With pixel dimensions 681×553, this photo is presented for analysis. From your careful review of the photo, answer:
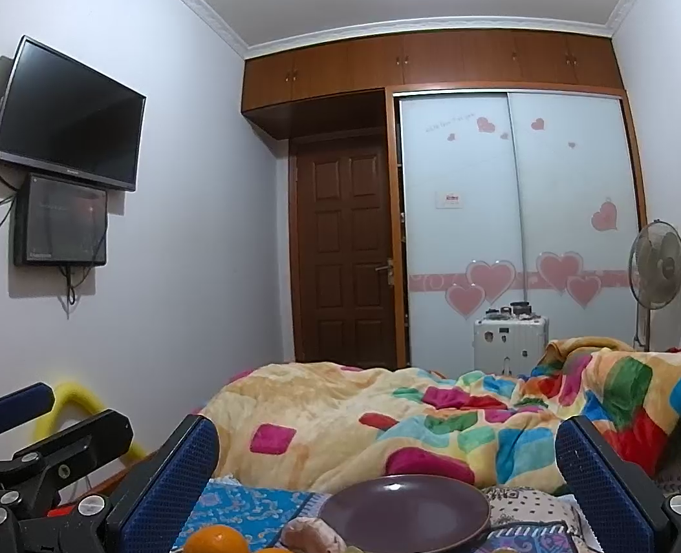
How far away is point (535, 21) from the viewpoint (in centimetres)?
200.7

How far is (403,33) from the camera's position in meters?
2.278

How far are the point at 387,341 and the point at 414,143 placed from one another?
141.4 centimetres

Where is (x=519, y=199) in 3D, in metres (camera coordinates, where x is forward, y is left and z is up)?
(2.116, -1.017, 0.459)

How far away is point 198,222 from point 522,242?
182.3 cm

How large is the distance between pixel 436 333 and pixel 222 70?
2.150 m

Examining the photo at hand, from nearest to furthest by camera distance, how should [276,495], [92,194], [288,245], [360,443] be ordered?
[276,495] < [360,443] < [92,194] < [288,245]

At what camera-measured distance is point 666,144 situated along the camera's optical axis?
1521mm

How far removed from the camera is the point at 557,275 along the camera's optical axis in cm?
203.3

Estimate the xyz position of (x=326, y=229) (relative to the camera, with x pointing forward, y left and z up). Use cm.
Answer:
(306.2, 10.7, 35.9)

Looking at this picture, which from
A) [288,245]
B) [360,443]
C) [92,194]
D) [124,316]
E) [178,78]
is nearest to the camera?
[360,443]

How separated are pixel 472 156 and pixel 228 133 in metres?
1.534

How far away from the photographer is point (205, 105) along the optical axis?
215.9 centimetres

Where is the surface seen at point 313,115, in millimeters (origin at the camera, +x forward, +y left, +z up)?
(2727, 216, 1159)

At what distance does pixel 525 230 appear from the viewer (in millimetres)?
2101

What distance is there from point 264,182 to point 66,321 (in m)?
1.993

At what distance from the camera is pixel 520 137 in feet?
6.917

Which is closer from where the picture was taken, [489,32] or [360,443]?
[360,443]

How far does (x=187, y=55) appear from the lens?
1912 mm

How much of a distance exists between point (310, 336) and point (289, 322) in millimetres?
203

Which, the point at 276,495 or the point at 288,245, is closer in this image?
the point at 276,495

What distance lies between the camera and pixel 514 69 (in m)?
2.086

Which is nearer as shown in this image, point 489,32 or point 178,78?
point 178,78
